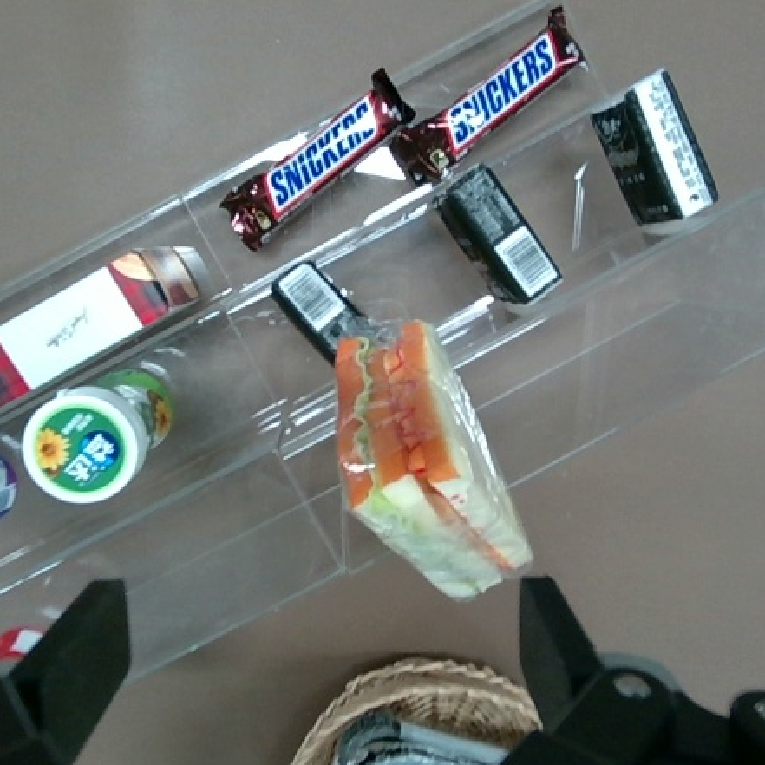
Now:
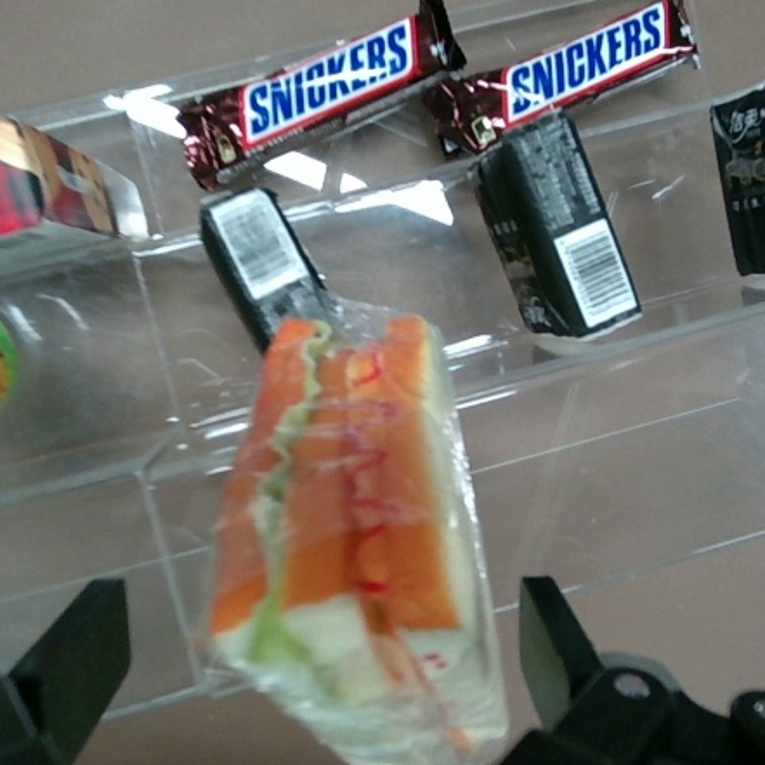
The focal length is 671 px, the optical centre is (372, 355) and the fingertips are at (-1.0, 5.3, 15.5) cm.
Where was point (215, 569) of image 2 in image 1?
[345, 481]
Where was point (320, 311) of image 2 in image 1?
[359, 329]
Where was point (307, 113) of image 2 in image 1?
[313, 181]
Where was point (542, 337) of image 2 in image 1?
[507, 304]
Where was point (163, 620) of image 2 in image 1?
[312, 539]
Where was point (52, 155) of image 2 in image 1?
[160, 263]
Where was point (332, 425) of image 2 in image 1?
[383, 399]
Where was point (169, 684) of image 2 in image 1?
[323, 573]
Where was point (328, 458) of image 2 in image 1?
[386, 417]
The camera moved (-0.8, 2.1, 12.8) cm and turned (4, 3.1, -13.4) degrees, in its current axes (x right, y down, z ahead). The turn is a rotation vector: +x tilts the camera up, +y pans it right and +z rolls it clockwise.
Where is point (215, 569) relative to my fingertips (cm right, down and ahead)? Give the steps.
In image 1: (345, 481)
Lens distortion: small
Without the rotation = (345, 481) rotated by (-4, -3.1, 13.4) degrees = (274, 516)
Parallax in x = 274 - 215 = 59 px
Pixels from centre = 274 - 372 = -98 px
Depth = (focal length * move right - pixels from centre * move ahead) / parallax = (671 * (-0.8) - (-98) * 12.8) / 59 = (-536.8 - (-1254.4)) / 59 = 717.6 / 59 = 12.2 cm
Right of the camera = (x - centre x) * depth / focal length = (215 - 372) * 12.2 / 671 = -2.9 cm
Down from the camera = (y - centre y) * depth / focal length = (569 - 355) * 12.2 / 671 = 3.9 cm
From the fingertips = (right, down, depth) - fingertips = (-2.9, 3.9, 12.2) - (-1.0, 5.3, 15.5) = (-1.9, -1.4, -3.3) cm
If I closed now, would that point be between the fingertips? no
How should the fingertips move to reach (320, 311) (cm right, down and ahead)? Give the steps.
In image 1: (359, 329)
Lens distortion: small
Without the rotation = (359, 329) rotated by (-4, -3.1, 13.4) degrees = (324, 369)
Parallax in y = 369 - 311 = 58 px
Pixels from centre = 369 - 355 = 14 px
Depth = (focal length * move down - pixels from centre * move ahead) / parallax = (671 * 2.1 - 14 * 12.8) / 58 = (1409.1 - 179.2) / 58 = 1229.9 / 58 = 21.2 cm
Right of the camera = (x - centre x) * depth / focal length = (320 - 372) * 21.2 / 671 = -1.6 cm
Down from the camera = (y - centre y) * depth / focal length = (311 - 355) * 21.2 / 671 = -1.4 cm
From the fingertips = (right, down, depth) - fingertips = (-1.6, -1.4, 21.2) - (-1.0, 5.3, 15.5) = (-0.6, -6.7, 5.7) cm
If I closed now, would that point be between the fingertips? no
